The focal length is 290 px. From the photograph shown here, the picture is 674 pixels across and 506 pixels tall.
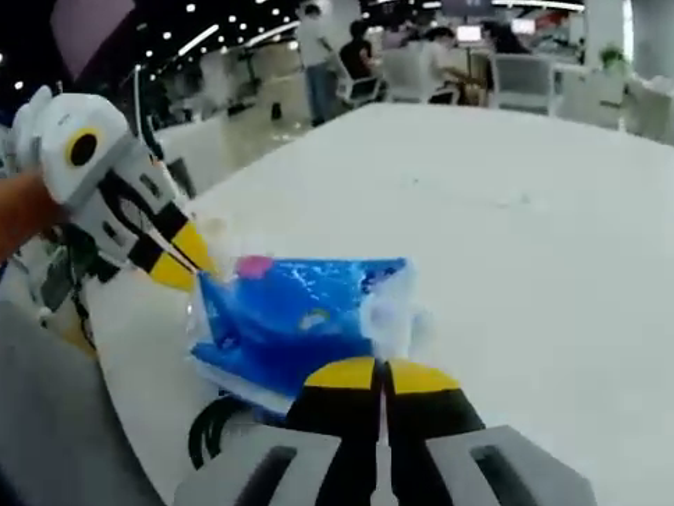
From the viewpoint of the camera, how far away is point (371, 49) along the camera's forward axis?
2.429 m

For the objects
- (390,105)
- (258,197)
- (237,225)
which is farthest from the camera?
(390,105)

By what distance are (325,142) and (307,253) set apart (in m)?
0.498

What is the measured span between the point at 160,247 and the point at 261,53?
5597 millimetres

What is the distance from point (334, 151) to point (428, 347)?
0.589m

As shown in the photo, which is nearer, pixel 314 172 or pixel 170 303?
pixel 170 303

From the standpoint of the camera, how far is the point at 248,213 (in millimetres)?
558

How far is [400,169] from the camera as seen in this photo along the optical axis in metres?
0.562

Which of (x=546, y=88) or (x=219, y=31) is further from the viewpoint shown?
(x=219, y=31)

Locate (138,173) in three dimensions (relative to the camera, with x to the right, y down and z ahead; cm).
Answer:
(-15.0, -5.4, 17.8)

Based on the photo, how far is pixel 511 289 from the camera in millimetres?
279

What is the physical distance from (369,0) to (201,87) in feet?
11.141

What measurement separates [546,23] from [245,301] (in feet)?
18.927

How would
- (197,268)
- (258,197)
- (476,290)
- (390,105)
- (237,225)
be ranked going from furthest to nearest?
(390,105) → (258,197) → (237,225) → (476,290) → (197,268)

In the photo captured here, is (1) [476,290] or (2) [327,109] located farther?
(2) [327,109]

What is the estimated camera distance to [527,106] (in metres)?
1.543

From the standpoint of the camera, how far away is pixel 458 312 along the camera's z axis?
278 millimetres

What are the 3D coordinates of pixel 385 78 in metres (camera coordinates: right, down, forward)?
(0.416, -1.660, 2.449)

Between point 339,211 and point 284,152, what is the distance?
426mm

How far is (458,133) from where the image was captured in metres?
0.671

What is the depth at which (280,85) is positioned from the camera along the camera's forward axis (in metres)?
4.189

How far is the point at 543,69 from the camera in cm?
128.1

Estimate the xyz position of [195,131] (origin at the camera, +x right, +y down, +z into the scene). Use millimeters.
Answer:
(-1044, -830, 1824)
